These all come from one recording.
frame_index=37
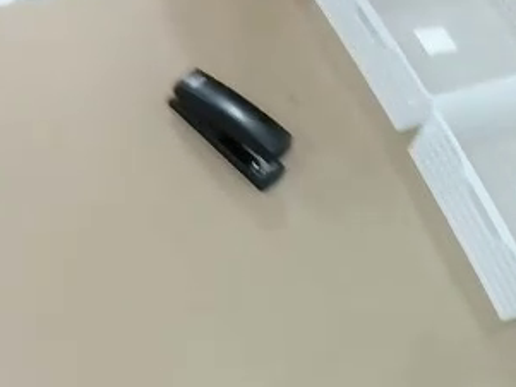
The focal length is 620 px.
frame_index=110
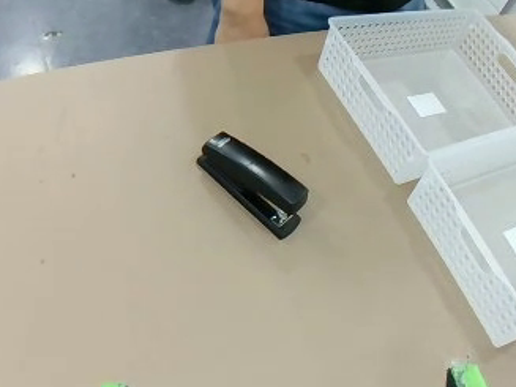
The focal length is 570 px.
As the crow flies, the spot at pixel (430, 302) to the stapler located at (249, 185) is 22.4 cm.
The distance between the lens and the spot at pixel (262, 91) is 66.4 cm.
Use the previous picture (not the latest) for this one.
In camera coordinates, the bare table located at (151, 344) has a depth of 45.6 cm.
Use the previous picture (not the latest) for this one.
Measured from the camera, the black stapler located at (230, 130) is 52.0 cm away.
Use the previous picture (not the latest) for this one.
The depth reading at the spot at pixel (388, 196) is 58.0 cm.
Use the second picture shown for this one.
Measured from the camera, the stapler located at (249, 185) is 54.3 cm away.
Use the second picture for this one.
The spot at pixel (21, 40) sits 182.0 cm from the camera.
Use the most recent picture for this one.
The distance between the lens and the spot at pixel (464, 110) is 75.0 cm.
